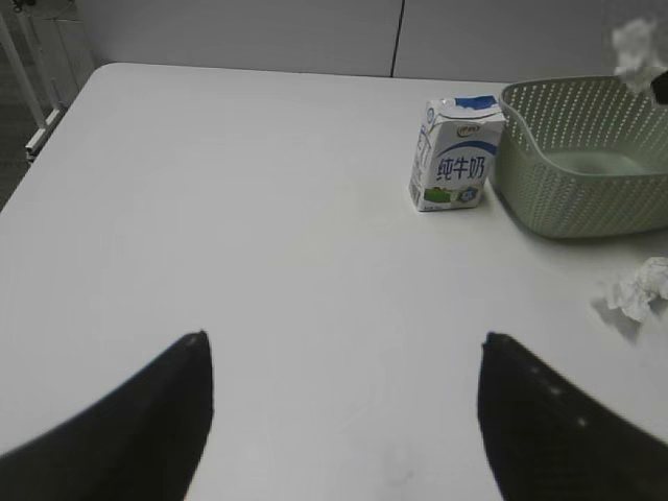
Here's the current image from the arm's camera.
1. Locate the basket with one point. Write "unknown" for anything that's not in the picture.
(585, 199)
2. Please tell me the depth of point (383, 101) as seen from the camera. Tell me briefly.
Close to 65.0 cm.
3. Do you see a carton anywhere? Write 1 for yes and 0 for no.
1
